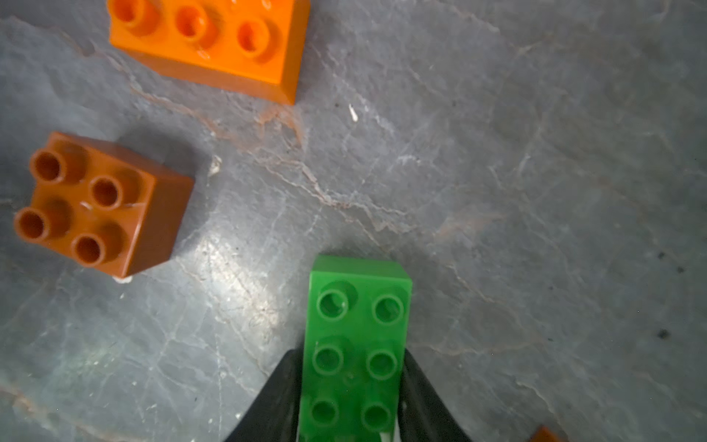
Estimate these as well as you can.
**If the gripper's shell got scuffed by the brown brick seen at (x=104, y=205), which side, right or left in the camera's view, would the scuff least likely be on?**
right

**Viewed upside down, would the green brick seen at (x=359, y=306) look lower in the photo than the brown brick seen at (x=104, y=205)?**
no

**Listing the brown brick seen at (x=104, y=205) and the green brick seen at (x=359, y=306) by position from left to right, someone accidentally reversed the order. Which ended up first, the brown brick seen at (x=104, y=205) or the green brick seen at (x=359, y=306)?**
the green brick

